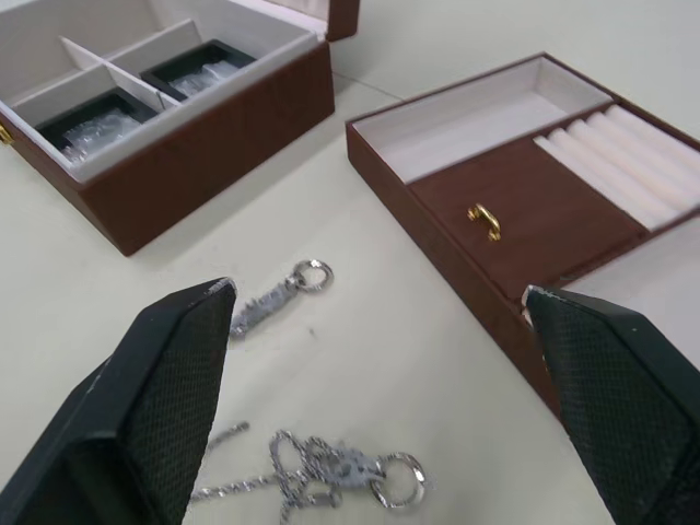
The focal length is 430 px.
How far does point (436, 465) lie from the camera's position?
160 millimetres

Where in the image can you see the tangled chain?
(327,475)

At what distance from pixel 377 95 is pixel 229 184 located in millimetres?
133

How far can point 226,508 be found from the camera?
15.5 cm

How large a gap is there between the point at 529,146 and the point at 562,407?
17.8 cm

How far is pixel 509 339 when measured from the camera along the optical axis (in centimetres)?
17.8

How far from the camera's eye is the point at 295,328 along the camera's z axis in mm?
201

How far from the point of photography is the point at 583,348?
0.080 meters

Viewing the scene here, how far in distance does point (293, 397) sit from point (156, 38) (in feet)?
0.996

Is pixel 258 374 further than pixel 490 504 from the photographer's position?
Yes

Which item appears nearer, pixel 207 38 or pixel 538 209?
pixel 538 209

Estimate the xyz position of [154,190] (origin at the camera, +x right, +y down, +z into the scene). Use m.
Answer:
(-0.103, -0.037, 0.227)

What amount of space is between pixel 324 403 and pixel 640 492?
0.415ft

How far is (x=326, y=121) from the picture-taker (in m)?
0.300

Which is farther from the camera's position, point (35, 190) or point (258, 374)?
point (35, 190)

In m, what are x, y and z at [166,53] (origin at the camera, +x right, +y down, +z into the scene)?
(-0.146, -0.167, 0.339)

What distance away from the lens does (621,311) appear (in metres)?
0.078

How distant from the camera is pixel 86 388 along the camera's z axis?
6.0 cm
